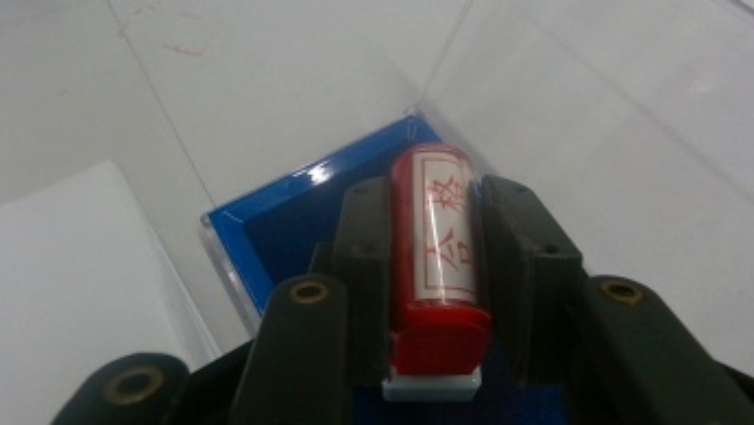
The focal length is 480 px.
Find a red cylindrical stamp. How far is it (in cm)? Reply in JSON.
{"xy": [441, 319], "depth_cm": 8.1}
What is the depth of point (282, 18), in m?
0.228
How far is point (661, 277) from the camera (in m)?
0.165
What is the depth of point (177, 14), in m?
0.227
